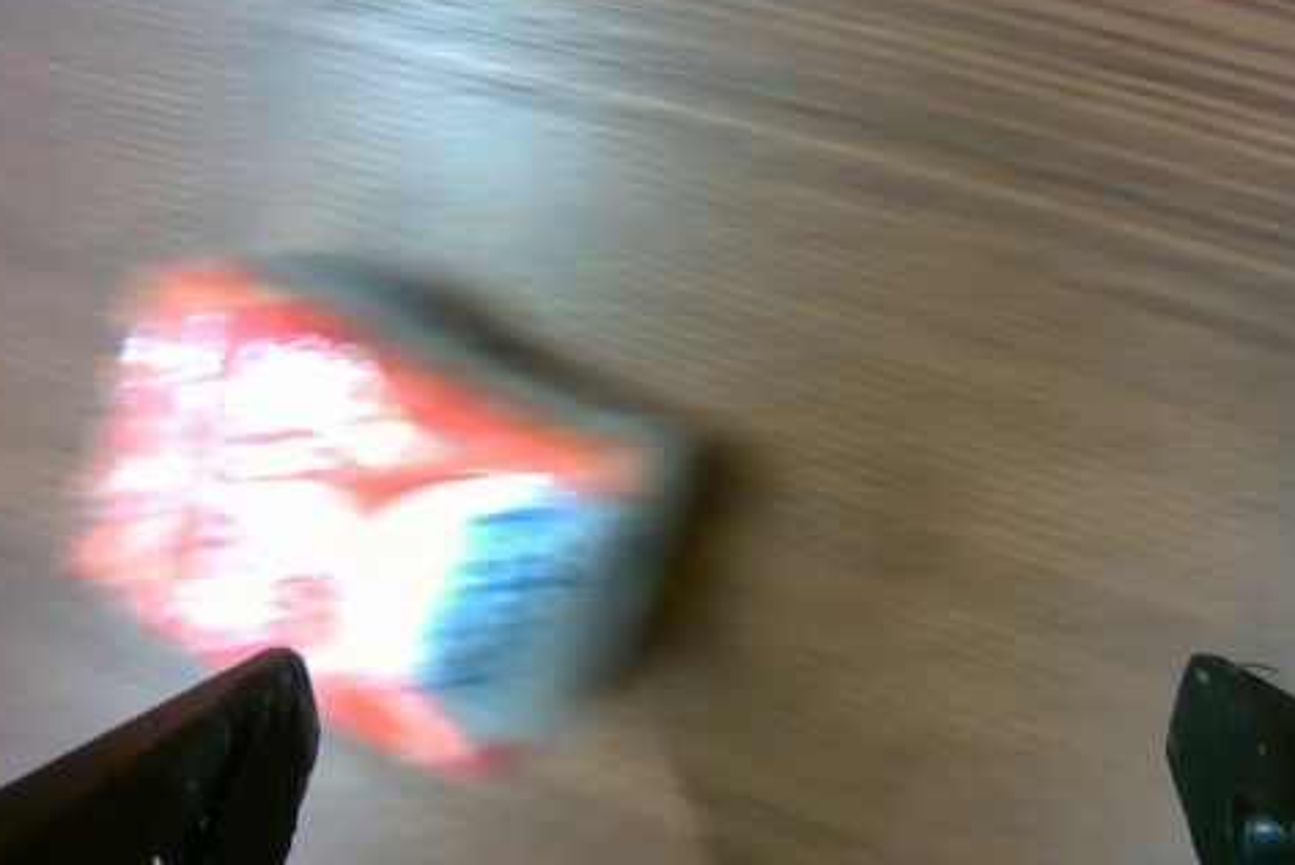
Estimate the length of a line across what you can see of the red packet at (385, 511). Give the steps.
Physical size ~ 9.7 cm
Endpoints: (114, 378), (634, 633)
Size in the image = sqrt((634 - 114)**2 + (633 - 378)**2) = 579 px
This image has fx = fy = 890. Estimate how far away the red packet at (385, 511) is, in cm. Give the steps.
Distance from the camera = focal length * physical size / size in the image = 890 * 9.7 / 579 = 14.9 cm
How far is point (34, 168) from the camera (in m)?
0.145
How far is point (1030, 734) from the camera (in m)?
0.128
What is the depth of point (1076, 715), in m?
0.127
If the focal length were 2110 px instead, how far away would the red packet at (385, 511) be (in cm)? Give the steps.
Distance from the camera = focal length * physical size / size in the image = 2110 * 9.7 / 579 = 35.3 cm
